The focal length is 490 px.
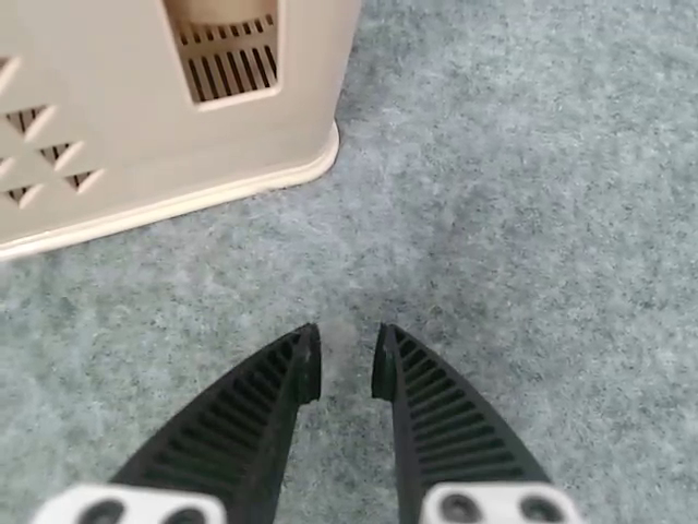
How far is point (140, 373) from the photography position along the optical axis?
153mm

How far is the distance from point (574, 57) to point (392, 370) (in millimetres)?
172

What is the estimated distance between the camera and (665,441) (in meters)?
0.171

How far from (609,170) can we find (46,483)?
0.224 meters

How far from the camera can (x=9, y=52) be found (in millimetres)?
87

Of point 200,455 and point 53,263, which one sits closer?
point 200,455

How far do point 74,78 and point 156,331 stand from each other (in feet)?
0.273

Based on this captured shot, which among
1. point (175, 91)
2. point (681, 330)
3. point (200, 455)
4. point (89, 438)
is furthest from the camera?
point (681, 330)

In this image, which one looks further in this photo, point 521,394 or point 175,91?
point 521,394

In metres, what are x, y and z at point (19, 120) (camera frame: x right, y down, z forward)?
(-0.073, -0.030, 0.105)

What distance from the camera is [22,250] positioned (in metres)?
0.155

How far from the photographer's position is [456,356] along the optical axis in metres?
0.169

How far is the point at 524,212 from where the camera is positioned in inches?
7.46

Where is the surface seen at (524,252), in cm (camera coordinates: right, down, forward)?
(6.2, -0.4, 18.4)

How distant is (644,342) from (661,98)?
0.362ft

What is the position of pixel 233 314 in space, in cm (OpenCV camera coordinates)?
(-4.1, 1.7, 16.2)

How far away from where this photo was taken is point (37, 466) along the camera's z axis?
0.464 feet

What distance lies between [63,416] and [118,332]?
0.092 feet

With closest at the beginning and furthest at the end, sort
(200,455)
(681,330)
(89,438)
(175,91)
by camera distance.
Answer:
(200,455) → (175,91) → (89,438) → (681,330)

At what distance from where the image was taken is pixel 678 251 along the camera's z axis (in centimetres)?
19.5

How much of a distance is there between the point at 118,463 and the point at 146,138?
9.4 cm

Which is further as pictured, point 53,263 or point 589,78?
point 589,78

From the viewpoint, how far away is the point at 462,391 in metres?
0.109
